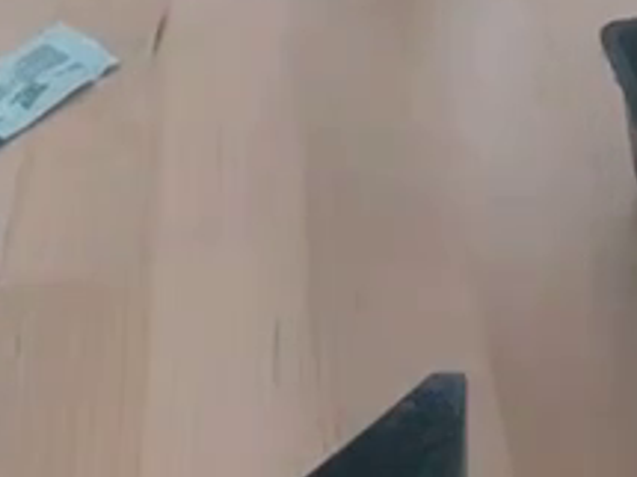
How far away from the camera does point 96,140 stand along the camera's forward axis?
35.1 centimetres

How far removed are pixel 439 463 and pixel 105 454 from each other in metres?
0.197

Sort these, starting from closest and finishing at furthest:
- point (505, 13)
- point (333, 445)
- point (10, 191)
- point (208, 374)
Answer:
point (333, 445), point (208, 374), point (10, 191), point (505, 13)

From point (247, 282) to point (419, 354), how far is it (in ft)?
0.195

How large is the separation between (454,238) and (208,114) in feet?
0.354

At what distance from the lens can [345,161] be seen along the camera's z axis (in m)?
0.326

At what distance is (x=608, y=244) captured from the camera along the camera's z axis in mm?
283

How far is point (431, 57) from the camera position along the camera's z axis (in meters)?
0.358

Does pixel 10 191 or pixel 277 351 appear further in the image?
pixel 10 191

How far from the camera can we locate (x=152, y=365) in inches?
11.00

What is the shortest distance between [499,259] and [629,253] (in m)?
0.040

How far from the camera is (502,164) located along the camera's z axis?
12.37 inches

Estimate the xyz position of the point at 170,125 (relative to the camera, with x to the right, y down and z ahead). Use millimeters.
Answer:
(-50, -39, 351)

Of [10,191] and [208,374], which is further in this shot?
[10,191]

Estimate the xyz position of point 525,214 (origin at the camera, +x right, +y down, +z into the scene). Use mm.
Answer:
(66, -8, 297)

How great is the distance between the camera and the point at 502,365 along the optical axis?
0.260 metres

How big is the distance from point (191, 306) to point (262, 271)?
2.3 centimetres

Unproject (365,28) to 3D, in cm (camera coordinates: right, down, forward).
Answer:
(2.0, -8.1, 37.6)

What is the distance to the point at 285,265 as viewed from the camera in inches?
11.71

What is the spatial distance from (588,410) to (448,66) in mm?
156

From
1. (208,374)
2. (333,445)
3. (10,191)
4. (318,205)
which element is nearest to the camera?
(333,445)

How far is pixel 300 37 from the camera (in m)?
0.379
